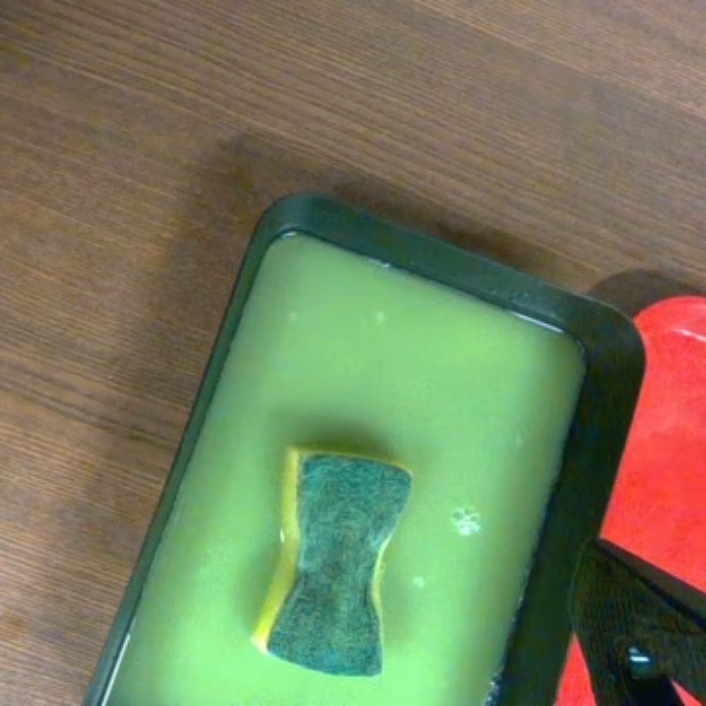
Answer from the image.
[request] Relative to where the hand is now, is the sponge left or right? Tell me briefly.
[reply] That's right.
